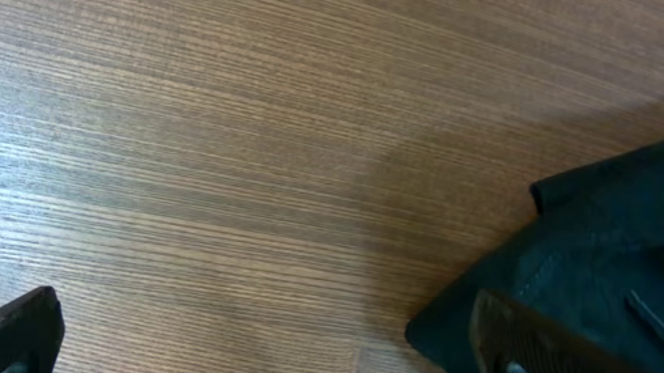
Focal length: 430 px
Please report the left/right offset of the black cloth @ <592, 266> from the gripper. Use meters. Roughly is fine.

right 0.17

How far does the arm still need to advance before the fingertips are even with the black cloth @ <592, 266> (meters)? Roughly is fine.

0.10

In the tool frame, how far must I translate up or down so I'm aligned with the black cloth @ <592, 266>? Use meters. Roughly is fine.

down 0.07

